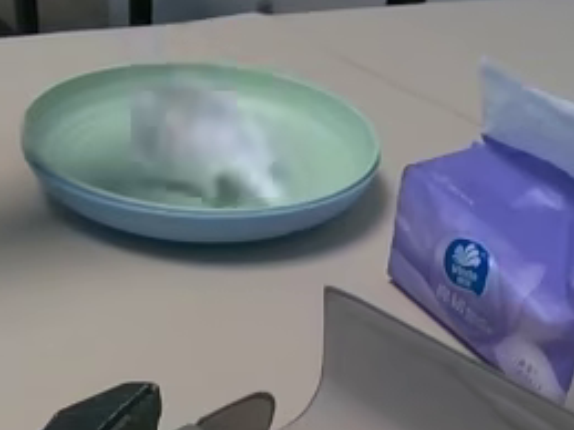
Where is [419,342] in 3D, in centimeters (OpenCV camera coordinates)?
(4.3, 4.1, 27.5)

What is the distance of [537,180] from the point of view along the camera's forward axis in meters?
0.367

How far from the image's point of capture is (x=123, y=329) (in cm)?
35.5

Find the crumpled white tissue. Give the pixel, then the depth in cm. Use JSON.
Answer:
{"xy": [193, 134], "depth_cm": 46.9}

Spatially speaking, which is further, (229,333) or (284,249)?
(284,249)

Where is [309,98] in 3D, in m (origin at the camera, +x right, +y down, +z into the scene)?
(0.015, -0.070, 0.548)

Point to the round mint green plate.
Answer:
(331, 169)

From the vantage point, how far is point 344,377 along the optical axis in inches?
11.95

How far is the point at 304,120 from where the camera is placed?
0.538m

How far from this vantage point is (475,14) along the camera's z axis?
0.939 m

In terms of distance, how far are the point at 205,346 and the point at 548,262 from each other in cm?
13.8

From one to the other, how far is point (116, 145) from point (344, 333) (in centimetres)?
23.3

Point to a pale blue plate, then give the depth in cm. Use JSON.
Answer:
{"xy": [114, 211], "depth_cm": 40.8}

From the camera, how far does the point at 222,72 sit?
559mm

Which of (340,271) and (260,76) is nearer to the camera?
(340,271)

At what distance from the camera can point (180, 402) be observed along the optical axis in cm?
31.5

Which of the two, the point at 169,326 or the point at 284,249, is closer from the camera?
the point at 169,326

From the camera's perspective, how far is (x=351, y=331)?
11.59 inches

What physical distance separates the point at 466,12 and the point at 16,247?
66.3 centimetres

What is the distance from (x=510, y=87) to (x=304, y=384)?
0.148m
